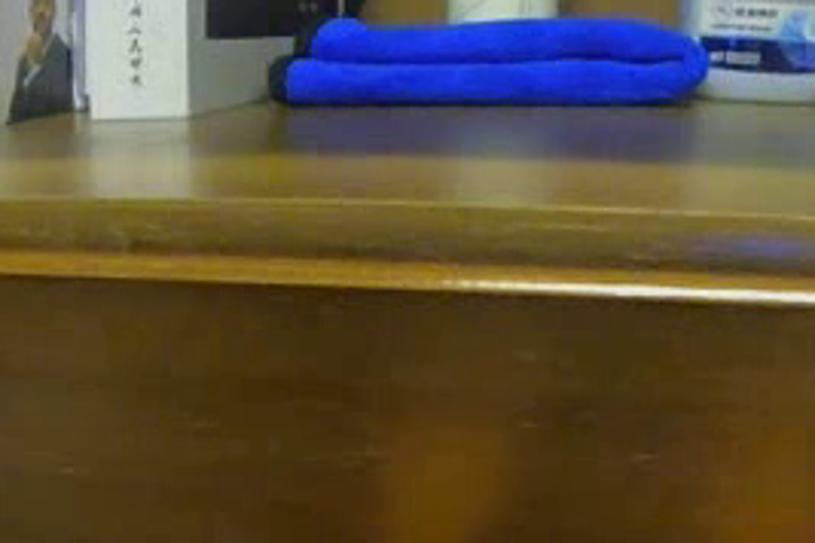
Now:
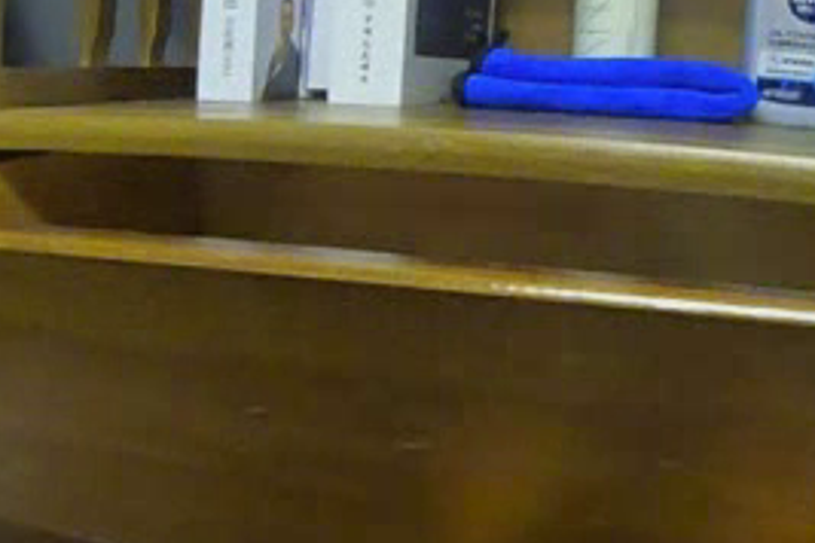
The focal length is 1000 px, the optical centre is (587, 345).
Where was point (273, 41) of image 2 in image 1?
[20, 36]
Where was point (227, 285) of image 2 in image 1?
moved
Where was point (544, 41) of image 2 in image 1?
[409, 5]
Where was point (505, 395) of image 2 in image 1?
moved
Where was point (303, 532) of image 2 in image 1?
moved
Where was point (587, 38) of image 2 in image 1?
out of view
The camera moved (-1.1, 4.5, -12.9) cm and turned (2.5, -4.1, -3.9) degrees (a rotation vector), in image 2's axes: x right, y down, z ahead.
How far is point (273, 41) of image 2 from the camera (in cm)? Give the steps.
In image 1: (20, 36)
Lens distortion: too large to triangulate
Estimated depth ≈ 40.4 cm
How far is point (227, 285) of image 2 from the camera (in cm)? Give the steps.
In image 1: it moved, so can't triangulate
Estimated depth ≈ 13.2 cm
